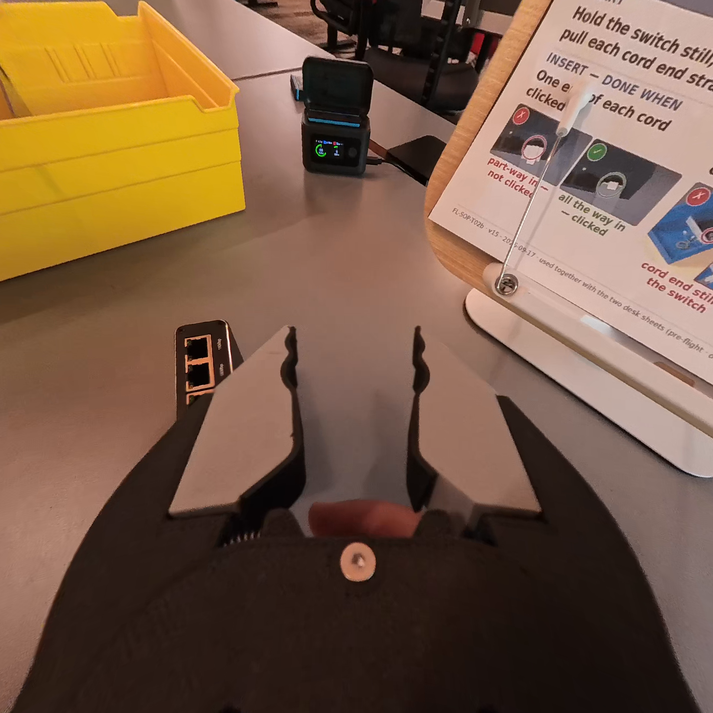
**Estimate the camera's range to the point at (75, 186). (Unit: cm)**
21.4

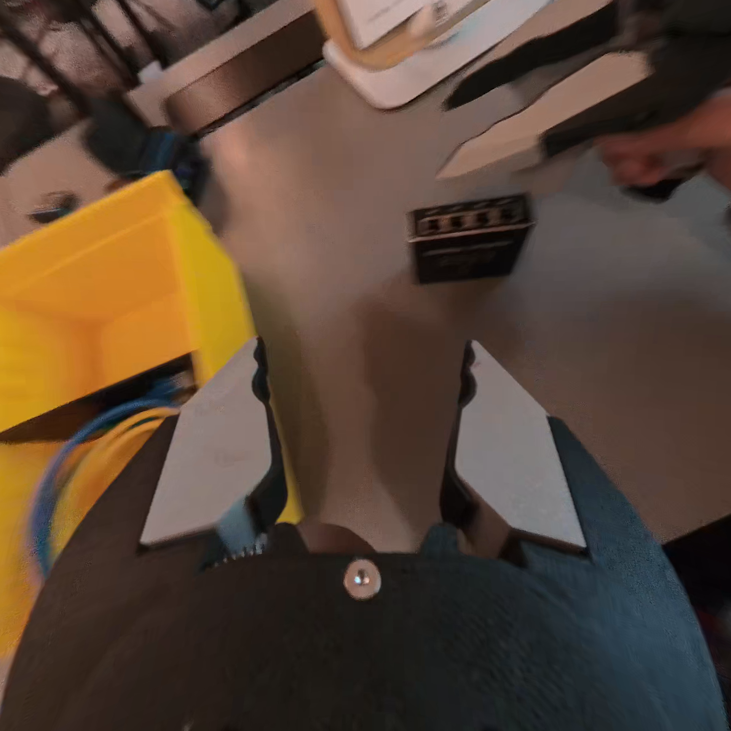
**Estimate the camera's range to the point at (79, 259). (Unit: cm)**
27.2

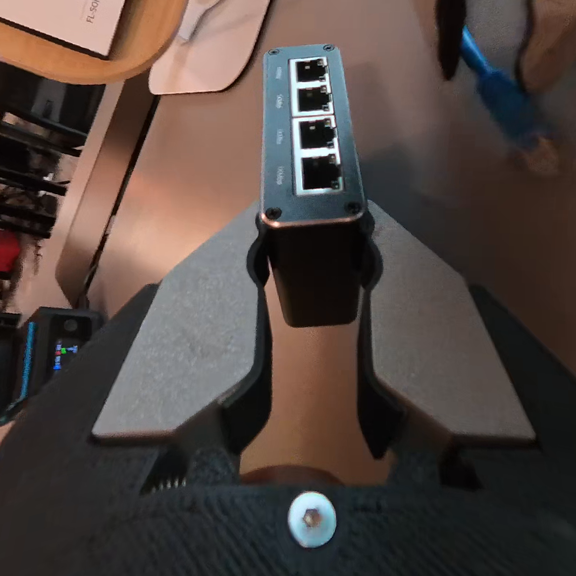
**Estimate the camera's range to the point at (343, 109). (Unit: cm)**
11.7

